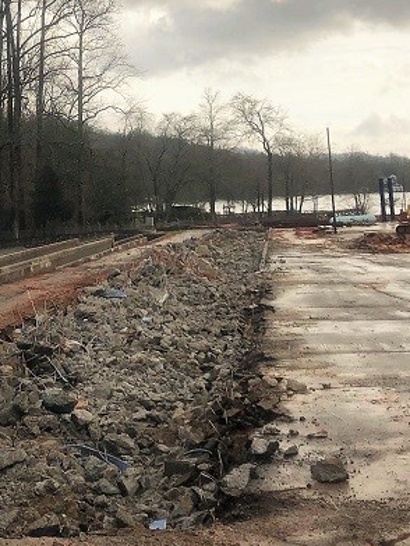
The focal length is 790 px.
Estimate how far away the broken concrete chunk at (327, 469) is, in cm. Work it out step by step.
Endpoints: (310, 471), (347, 471)
Physical size ≈ 32.6 cm
Size in the image = 347 - 310 = 37 px
Depth = focal length × physical size / size in the image = 790 × 32.6 / 37 = 696.1 cm
